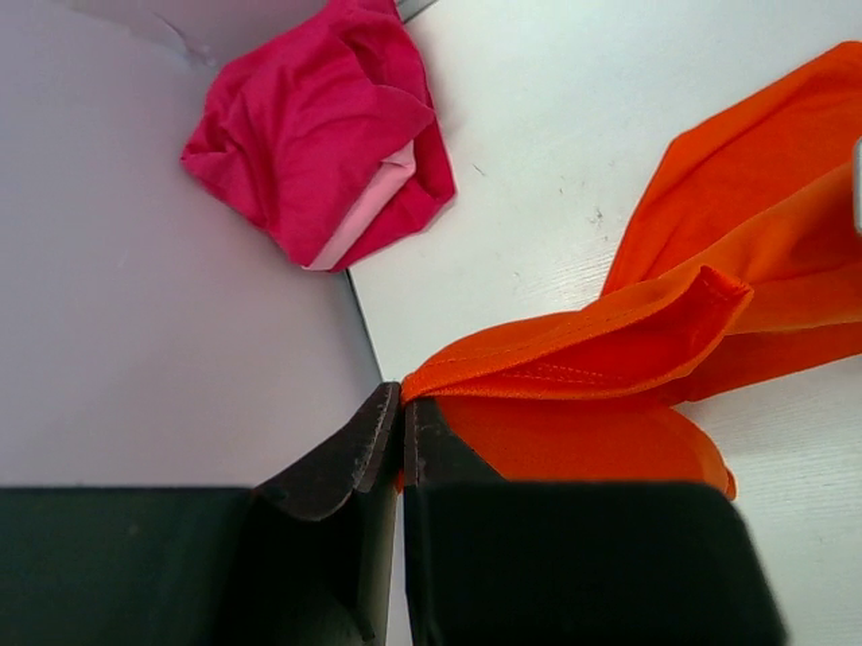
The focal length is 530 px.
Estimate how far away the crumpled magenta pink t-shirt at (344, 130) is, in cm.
53.2
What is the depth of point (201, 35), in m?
0.54
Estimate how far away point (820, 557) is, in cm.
41.7
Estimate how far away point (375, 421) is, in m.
0.11
